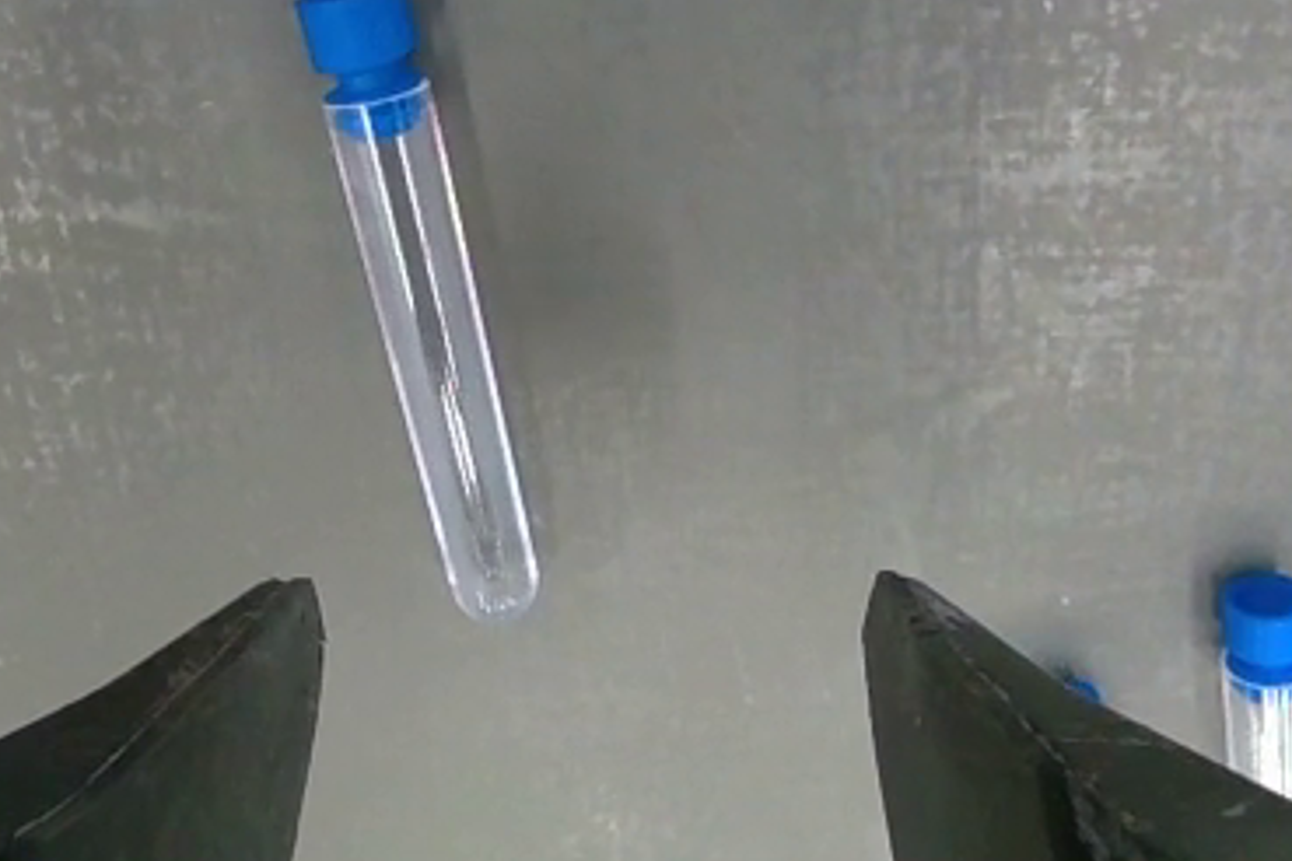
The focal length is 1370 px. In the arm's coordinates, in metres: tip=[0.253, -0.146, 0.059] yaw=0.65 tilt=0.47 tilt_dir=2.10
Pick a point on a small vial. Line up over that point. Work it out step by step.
Small vial: at (1272, 719)
Going straight down, the gripper lands at: (570, 449)
Offset right in the image ≈ 0.105 m
Offset up in the image ≈ -0.045 m
Image right, in the arm's axes = (cos(yaw), sin(yaw)) = (cos(0.65), sin(0.65)) = (0.796, 0.605)
Image up, in the arm's axes = (-sin(yaw), cos(yaw)) = (-0.605, 0.796)
Move = offset right × image right + offset up × image up = 0.105 × (0.796, 0.605) + (-0.045) × (-0.605, 0.796) = (0.111, 0.028) m
New position = tip + move = (0.253, -0.146) + (0.111, 0.028) = (0.364, -0.118) m
Length of the move = √(0.111² + 0.028²) = 0.114 m
Lined up already (within 0.02 m)? 0.114 ≥ 0.02, so no
